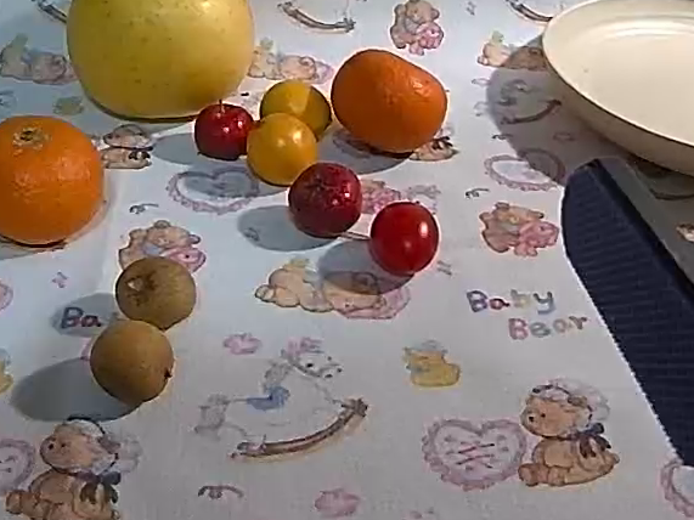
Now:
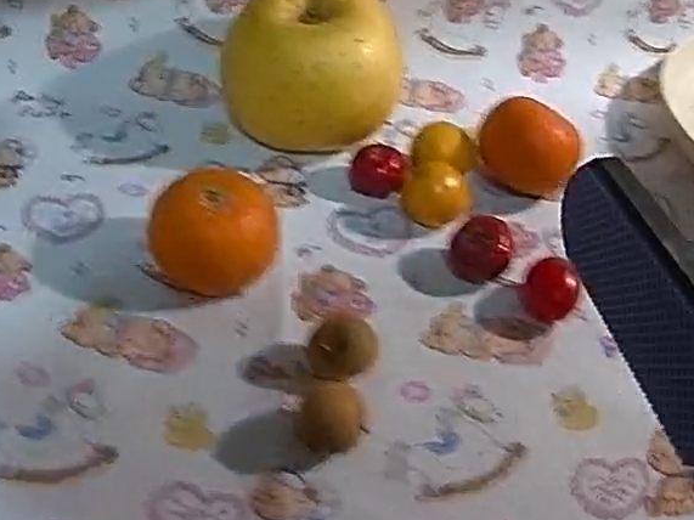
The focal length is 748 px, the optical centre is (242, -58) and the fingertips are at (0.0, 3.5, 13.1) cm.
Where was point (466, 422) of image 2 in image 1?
[298, 377]
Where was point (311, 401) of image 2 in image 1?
[104, 339]
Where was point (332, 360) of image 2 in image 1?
[141, 301]
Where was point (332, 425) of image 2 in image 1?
[128, 365]
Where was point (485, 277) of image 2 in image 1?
[331, 230]
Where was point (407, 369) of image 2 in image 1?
[235, 322]
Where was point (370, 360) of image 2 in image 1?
[186, 305]
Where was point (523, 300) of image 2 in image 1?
[374, 253]
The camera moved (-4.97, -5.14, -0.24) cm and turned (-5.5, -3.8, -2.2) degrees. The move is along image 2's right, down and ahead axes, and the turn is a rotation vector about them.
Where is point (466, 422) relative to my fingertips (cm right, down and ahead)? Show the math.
Same point in image 1: (298, 377)
Lens distortion: too large to triangulate
Estimated depth ≈ 20.3 cm
Right of the camera ≈ 7.4 cm
Down from the camera ≈ 15.9 cm
From the fingertips = (right, down, depth) - fingertips = (7.4, 15.9, 20.3) - (0.0, 3.5, 13.1) = (7.4, 12.4, 7.2) cm
Would the fingertips close on that exact spot? no
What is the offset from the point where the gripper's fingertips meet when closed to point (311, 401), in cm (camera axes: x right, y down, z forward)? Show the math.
Same point in image 1: (104, 339)
Lens distortion: too large to triangulate
Estimated depth ≈ 19.6 cm
Right of the camera ≈ 2.1 cm
Down from the camera ≈ 14.0 cm
From the fingertips = (right, down, depth) - fingertips = (2.1, 14.0, 19.6) - (0.0, 3.5, 13.1) = (2.1, 10.5, 6.5) cm
Would the fingertips close on that exact spot? no
